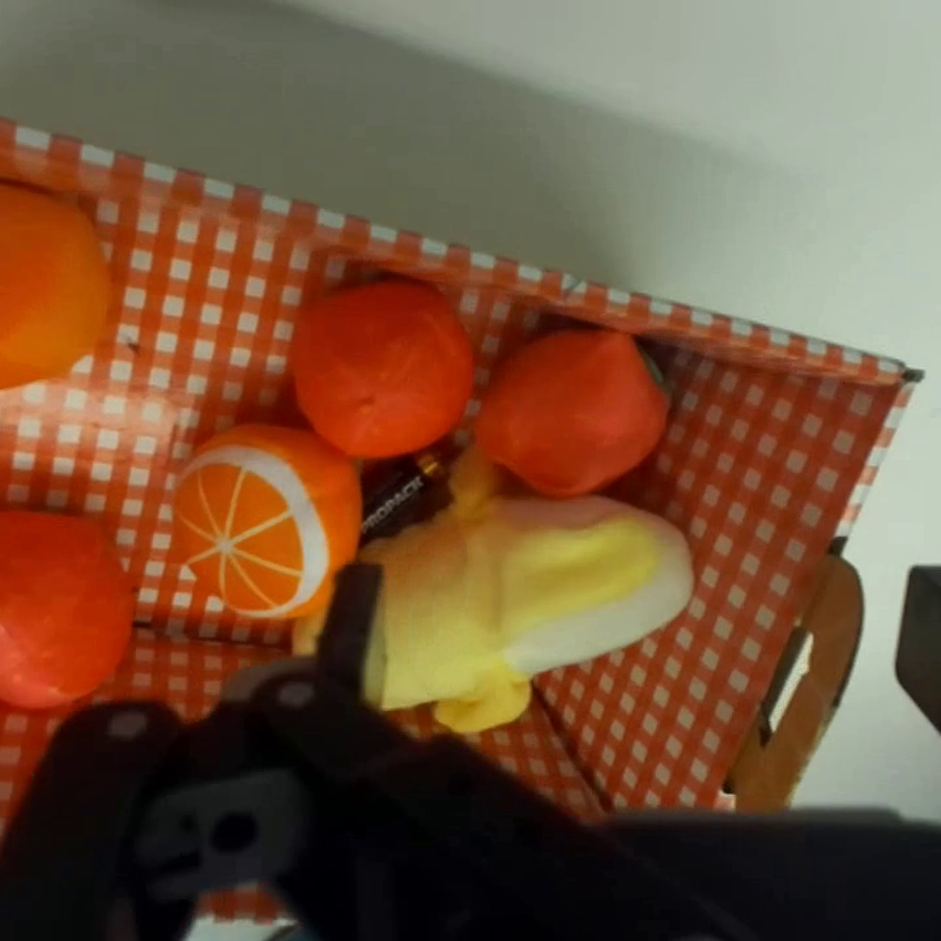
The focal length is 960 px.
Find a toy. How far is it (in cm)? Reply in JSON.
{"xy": [34, 599], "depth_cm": 24.7}
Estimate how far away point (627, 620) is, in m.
0.257
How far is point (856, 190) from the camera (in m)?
0.320
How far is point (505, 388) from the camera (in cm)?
27.8
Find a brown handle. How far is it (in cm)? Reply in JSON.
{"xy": [771, 759], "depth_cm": 25.2}
